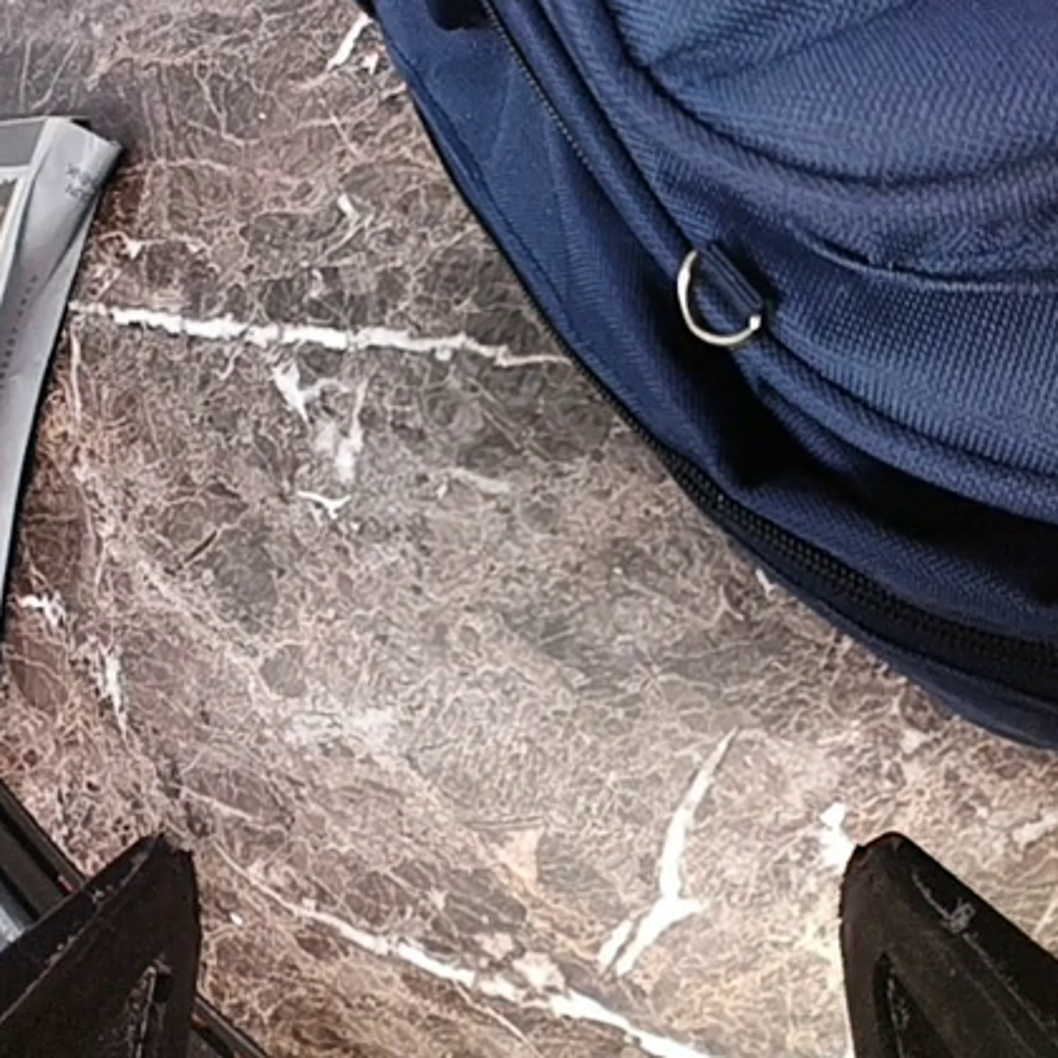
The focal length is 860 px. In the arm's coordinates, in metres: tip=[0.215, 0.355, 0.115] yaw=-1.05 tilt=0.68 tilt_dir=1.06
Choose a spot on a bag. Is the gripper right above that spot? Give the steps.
Bag: at (910, 175)
Going straight down, the gripper lands at: (695, 730)
Gap right in the picture ≈ 0.047 m
Gap up in the picture ≈ 0.079 m
Picture right, in the arm's axes = (cos(yaw), sin(yaw)) = (cos(-1.05), sin(-1.05)) = (0.498, -0.867)
Picture up, in the arm's axes = (-sin(yaw), cos(yaw)) = (0.867, 0.498)
Move = gap right · picture right + gap up · picture up = 0.047 · (0.498, -0.867) + 0.079 · (0.867, 0.498) = (0.092, -0.001) m
New position = tip + move = (0.215, 0.355) + (0.092, -0.001) = (0.307, 0.354) m
Length of the move = √(0.092² + (-0.001)²) = 0.092 m
Lined up (within 0.02 m)? 0.092 ≥ 0.02, so no
